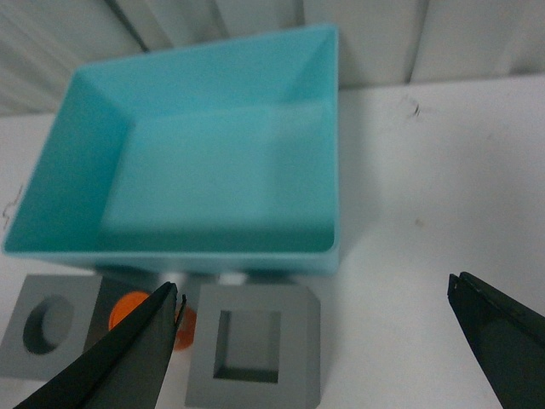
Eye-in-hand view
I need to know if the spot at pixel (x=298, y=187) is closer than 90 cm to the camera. yes
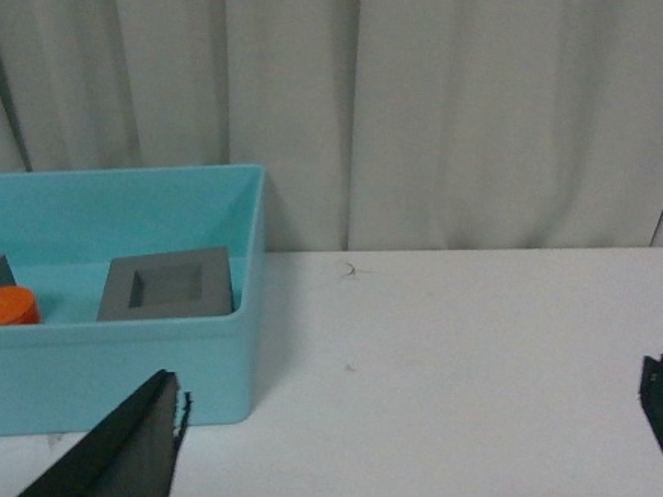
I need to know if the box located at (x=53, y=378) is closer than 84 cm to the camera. yes
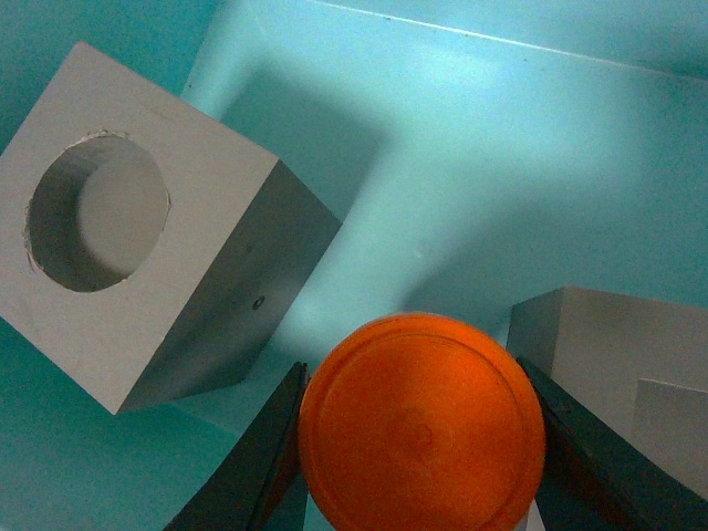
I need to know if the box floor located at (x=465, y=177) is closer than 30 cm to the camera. yes
